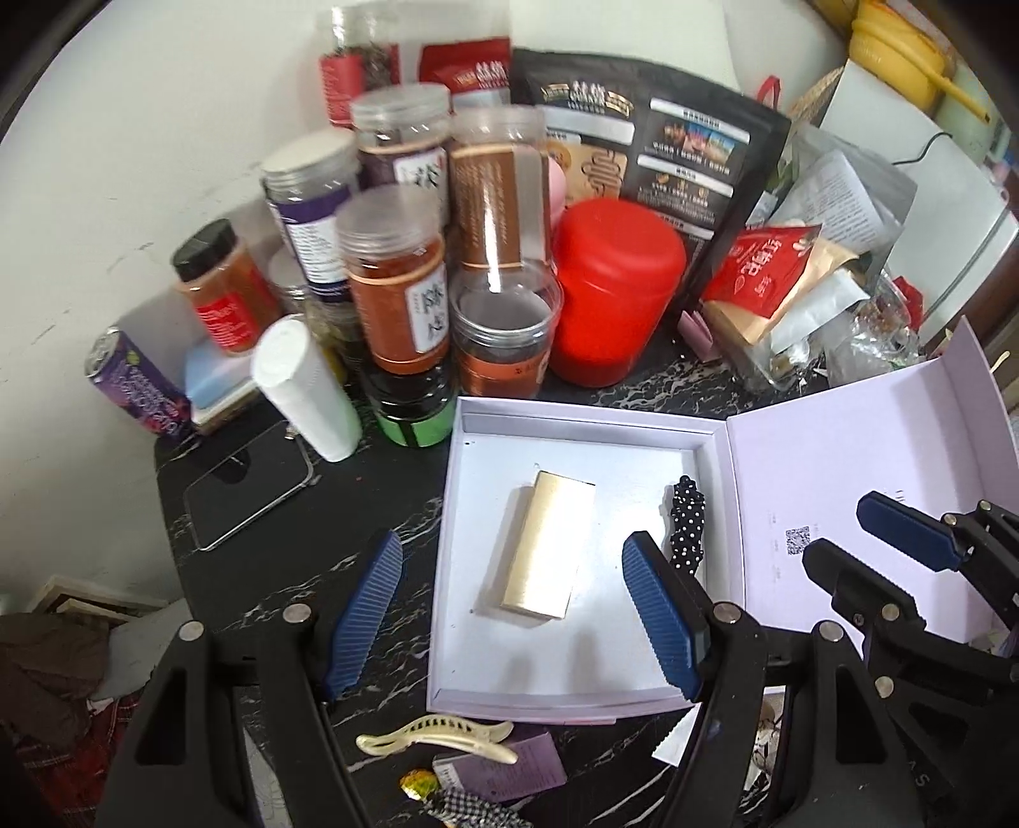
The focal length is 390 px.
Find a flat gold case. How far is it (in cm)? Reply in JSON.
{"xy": [548, 555], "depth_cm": 25.6}
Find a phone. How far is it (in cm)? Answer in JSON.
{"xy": [249, 485], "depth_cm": 29.9}
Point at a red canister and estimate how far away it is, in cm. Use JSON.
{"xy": [612, 293], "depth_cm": 25.4}
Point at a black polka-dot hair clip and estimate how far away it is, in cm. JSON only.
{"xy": [688, 520], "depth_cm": 28.6}
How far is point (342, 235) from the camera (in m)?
0.172
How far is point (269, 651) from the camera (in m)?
0.060
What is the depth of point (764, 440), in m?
0.262
